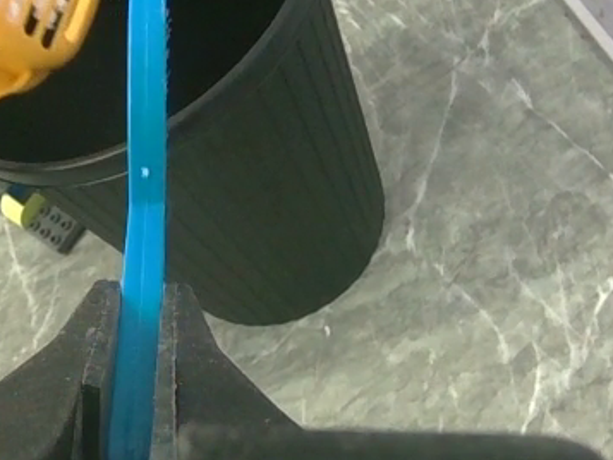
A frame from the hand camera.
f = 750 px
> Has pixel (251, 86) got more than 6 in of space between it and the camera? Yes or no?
yes
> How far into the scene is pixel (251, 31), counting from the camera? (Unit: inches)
21.0 in
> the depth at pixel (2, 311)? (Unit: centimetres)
65.5 cm
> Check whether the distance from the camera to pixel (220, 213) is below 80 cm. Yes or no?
yes
